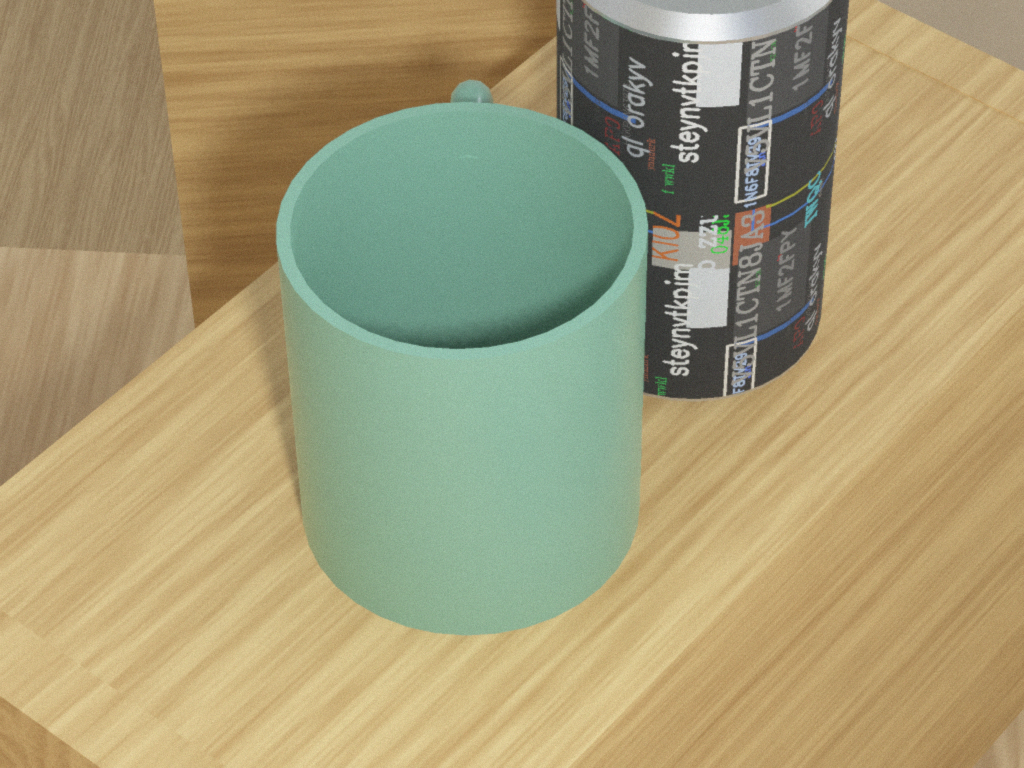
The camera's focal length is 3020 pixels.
[request] Check which of the spot at [95, 667] and the spot at [845, 732] is farther from the camera.
A) the spot at [845, 732] B) the spot at [95, 667]
[reply] A
[request] camera to the mug at [471, 435] distance pls
A) 64 cm B) 29 cm
[reply] A
[request] quick q: the spot at [423, 24] farther from cam than the spot at [837, 466]?
A) No B) Yes
[reply] B
[request] From this vantage point, how far off is the spot at [473, 374]?
A) 63 cm B) 101 cm C) 164 cm D) 265 cm
[reply] A
[request] Which is nearest the camera out of the spot at [174, 233] and the spot at [661, 285]?
A) the spot at [661, 285] B) the spot at [174, 233]
[reply] A
[request] Roughly how far is the spot at [837, 466] from the mug at [471, 435] in the actual scene?
A) 6 cm B) 12 cm C) 43 cm D) 23 cm
[reply] B
